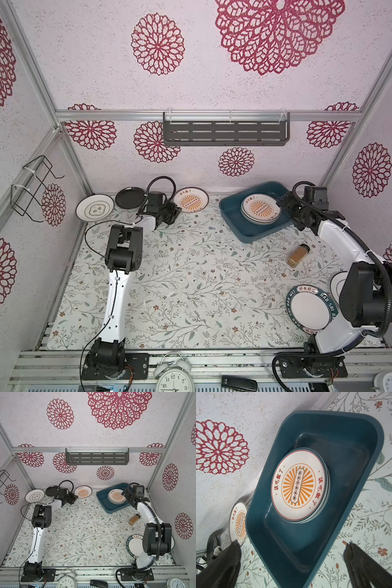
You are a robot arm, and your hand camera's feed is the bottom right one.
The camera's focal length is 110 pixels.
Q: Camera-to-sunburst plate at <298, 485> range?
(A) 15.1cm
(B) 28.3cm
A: (B)
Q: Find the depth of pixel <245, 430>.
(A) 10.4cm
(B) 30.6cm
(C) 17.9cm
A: (B)
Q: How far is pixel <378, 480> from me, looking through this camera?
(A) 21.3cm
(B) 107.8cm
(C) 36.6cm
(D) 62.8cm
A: (A)
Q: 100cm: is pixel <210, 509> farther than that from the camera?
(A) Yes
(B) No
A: (B)
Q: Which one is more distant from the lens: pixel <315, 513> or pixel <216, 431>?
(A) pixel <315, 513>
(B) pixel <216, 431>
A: (B)
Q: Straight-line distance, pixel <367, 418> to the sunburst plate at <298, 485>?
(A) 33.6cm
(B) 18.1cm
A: (B)
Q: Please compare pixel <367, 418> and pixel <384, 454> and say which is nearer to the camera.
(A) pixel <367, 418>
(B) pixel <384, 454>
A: (A)
